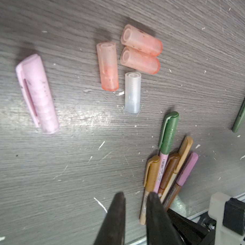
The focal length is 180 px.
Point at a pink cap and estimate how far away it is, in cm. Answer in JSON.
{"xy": [37, 93], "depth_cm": 12.7}
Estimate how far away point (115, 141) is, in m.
0.203
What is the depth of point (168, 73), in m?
0.201
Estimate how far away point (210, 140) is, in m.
0.324
